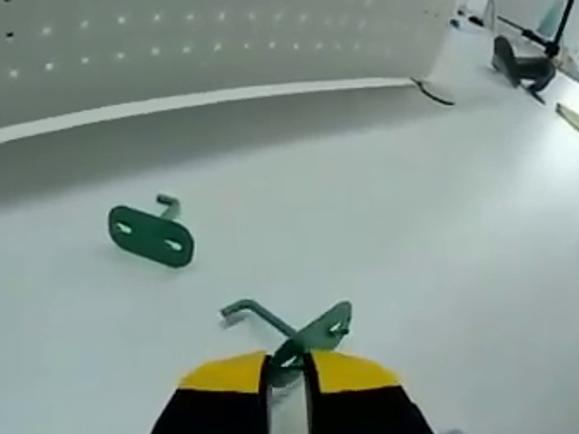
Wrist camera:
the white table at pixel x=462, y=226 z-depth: 0.238 m
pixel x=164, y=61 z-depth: 0.238 m
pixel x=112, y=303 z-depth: 0.144 m
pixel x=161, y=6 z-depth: 0.206 m
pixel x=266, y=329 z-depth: 0.155 m
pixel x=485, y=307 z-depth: 0.187 m
